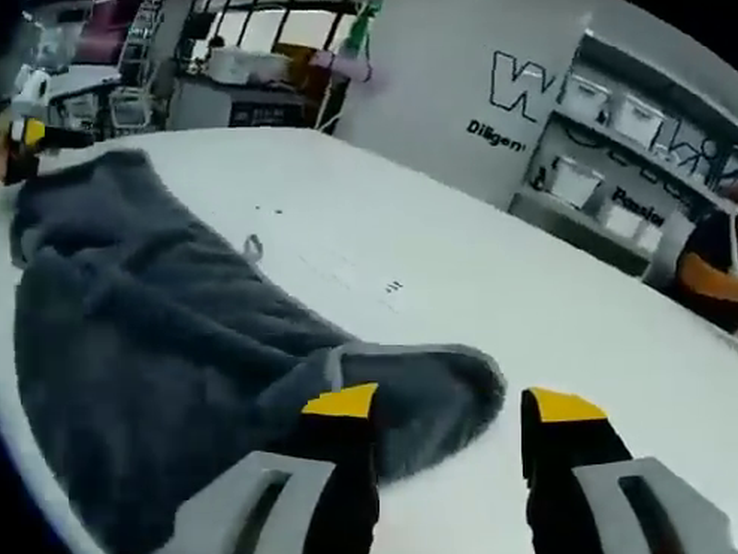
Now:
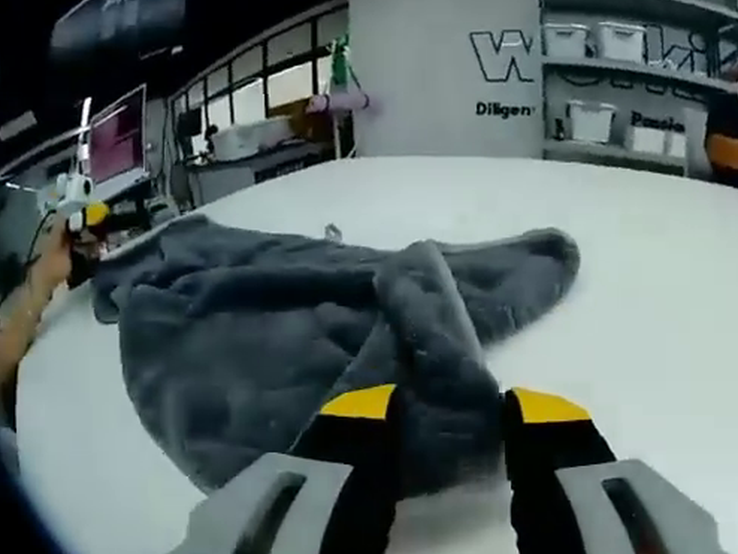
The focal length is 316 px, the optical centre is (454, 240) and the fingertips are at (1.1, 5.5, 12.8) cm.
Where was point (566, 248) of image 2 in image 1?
[493, 390]
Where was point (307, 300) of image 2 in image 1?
[194, 354]
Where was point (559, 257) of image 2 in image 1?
[480, 396]
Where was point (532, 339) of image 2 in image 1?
[421, 489]
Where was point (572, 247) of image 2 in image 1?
[500, 389]
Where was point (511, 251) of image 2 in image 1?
[433, 366]
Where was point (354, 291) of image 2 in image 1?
[247, 368]
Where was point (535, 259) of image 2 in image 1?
[454, 389]
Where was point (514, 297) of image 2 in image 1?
[415, 438]
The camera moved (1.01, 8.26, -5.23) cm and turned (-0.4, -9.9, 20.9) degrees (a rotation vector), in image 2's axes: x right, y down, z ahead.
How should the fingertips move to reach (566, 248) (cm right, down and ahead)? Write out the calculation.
In image 1: (493, 390)
Lens distortion: too large to triangulate
Estimated depth ≈ 27.3 cm
Right of the camera ≈ 10.2 cm
Down from the camera ≈ 0.8 cm
Offset = (right, down, depth) − fingertips = (10.2, 0.8, 27.3) − (1.1, 5.5, 12.8) = (9.1, -4.7, 14.5) cm
If I closed now, would that point be between the fingertips? no
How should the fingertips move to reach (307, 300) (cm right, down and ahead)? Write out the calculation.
In image 1: (194, 354)
Lens distortion: too large to triangulate
Estimated depth ≈ 23.4 cm
Right of the camera ≈ -12.0 cm
Down from the camera ≈ 4.9 cm
Offset = (right, down, depth) − fingertips = (-12.0, 4.9, 23.4) − (1.1, 5.5, 12.8) = (-13.1, -0.6, 10.6) cm
If I closed now, would that point be between the fingertips? no
